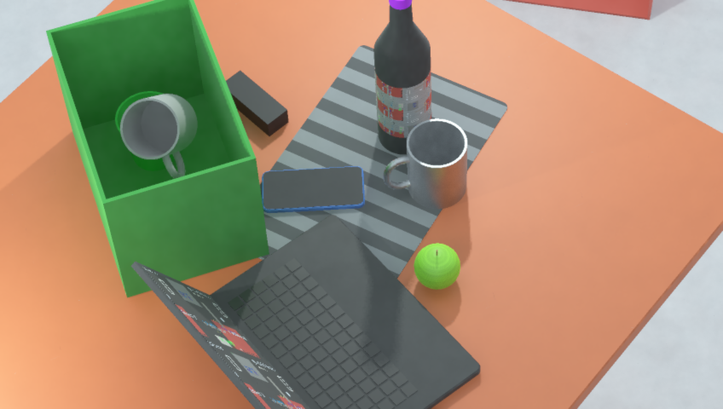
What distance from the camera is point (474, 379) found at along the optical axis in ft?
8.281

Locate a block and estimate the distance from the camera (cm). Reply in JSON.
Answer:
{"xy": [257, 104], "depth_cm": 275.9}

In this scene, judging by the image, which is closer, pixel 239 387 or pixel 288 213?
pixel 239 387

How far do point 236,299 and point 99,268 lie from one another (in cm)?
20.0

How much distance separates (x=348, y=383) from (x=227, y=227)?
10.28 inches

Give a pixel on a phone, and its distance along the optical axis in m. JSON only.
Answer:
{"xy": [313, 189], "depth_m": 2.694}

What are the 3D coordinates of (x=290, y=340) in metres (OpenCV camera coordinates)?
(-0.093, 0.178, 2.552)

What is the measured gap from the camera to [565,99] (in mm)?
2780

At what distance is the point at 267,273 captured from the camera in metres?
2.614

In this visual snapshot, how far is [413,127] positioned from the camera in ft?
8.807

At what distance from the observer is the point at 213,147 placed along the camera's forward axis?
2749 mm

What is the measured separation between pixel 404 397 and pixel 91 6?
1.734 m

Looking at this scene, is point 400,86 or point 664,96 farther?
point 664,96

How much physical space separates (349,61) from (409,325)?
18.27 inches

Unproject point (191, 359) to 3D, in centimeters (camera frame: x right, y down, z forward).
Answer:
(-22.3, 20.3, 255.8)

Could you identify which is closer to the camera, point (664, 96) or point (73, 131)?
point (73, 131)

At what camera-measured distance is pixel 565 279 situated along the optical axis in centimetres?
260.6

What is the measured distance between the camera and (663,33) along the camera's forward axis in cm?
388.7

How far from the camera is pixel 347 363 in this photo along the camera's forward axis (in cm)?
252.8
